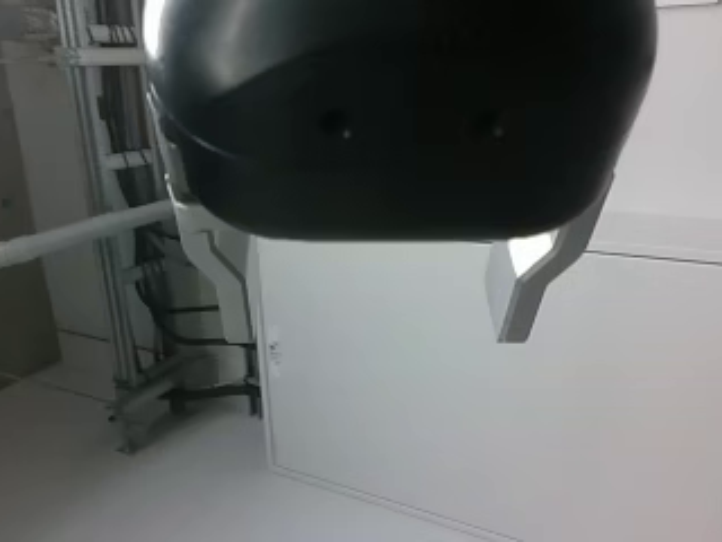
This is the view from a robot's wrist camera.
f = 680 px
the spot at pixel <601, 504> depth (from camera) (m):
1.39
the spot at pixel <71, 188> distance from lens (m):
2.28
range to the spot at pixel <179, 418> (m):
2.07
